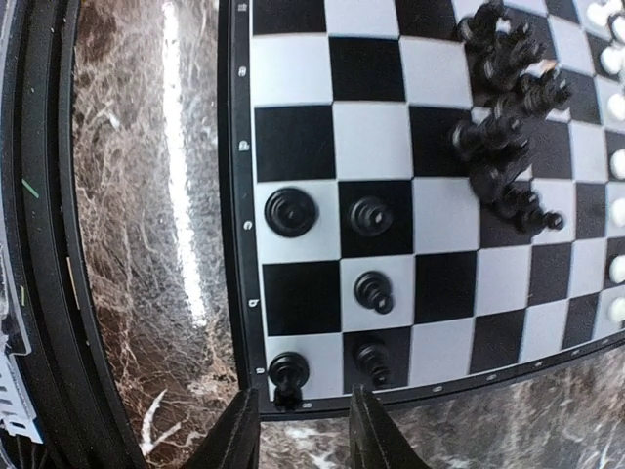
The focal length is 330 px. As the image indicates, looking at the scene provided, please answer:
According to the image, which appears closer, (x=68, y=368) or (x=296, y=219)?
(x=296, y=219)

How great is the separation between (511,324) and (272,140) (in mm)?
141

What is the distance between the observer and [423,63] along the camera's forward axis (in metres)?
0.125

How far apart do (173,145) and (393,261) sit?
0.110 m

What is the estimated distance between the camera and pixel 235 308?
133 mm

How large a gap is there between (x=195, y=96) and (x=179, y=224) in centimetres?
6.0

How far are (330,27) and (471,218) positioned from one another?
0.101m

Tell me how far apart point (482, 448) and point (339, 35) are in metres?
0.249

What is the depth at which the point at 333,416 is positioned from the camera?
14.1cm

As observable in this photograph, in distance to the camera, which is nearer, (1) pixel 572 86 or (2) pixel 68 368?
(1) pixel 572 86

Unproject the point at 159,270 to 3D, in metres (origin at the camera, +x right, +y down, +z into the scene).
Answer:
(-0.068, 0.016, 0.147)

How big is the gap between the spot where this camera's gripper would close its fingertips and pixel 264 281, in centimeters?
5.4

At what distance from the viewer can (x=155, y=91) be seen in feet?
0.455

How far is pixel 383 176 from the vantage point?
13.0 centimetres

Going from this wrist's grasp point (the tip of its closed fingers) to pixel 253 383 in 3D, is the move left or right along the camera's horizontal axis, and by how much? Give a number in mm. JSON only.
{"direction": "left", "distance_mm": 23}

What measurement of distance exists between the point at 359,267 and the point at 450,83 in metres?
0.090

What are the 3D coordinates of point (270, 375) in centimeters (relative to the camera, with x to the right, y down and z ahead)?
(-1.4, 5.9, 13.3)

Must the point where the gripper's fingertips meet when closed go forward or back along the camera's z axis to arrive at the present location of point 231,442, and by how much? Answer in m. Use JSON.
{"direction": "back", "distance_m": 0.027}

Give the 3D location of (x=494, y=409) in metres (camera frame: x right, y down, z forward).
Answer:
(0.117, 0.107, 0.163)

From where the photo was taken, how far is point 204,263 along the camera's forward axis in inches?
5.82

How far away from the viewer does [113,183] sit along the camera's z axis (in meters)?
0.142

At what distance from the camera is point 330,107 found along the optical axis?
12.6cm

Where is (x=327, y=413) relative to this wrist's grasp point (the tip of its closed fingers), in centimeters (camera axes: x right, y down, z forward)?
(1.1, 3.1, 4.7)

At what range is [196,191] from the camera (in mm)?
144

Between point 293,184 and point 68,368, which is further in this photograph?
point 68,368
